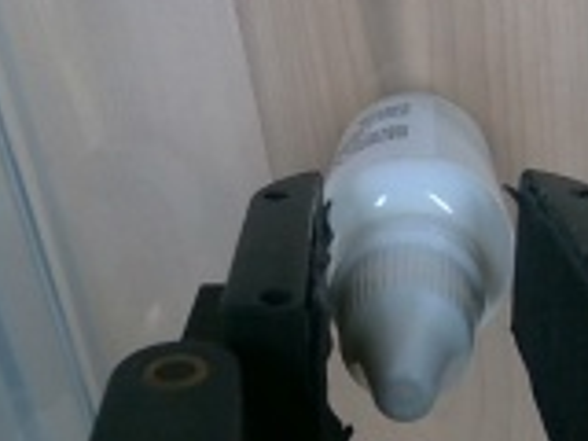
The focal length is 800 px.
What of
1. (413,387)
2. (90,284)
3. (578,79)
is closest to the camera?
(413,387)

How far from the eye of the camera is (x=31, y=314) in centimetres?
19.0

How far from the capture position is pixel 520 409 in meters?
0.18

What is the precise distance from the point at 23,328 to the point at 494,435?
4.40 inches

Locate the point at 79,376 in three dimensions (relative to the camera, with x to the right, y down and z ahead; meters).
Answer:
(-0.050, 0.036, 0.194)

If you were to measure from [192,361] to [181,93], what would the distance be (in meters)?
0.10

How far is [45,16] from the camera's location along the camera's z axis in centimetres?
16.4

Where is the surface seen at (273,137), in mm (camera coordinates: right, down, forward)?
(-4, -17, 166)

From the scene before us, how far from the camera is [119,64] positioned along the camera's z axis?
0.17m

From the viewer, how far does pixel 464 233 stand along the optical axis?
9.7 centimetres

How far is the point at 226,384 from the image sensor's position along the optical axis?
0.224ft

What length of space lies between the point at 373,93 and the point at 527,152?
0.03 m

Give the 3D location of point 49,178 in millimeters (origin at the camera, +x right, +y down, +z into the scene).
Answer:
(-52, -9, 176)

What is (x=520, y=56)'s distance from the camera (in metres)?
0.15

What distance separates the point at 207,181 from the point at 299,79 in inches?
1.18

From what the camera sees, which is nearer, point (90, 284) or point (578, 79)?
point (578, 79)

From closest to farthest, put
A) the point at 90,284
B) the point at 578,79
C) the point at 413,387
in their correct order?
the point at 413,387 < the point at 578,79 < the point at 90,284

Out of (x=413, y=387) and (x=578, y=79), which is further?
(x=578, y=79)

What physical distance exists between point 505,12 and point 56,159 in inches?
3.87

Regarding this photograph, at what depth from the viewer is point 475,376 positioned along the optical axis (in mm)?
181

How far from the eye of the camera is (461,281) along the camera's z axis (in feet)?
0.30

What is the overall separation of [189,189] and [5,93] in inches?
1.69
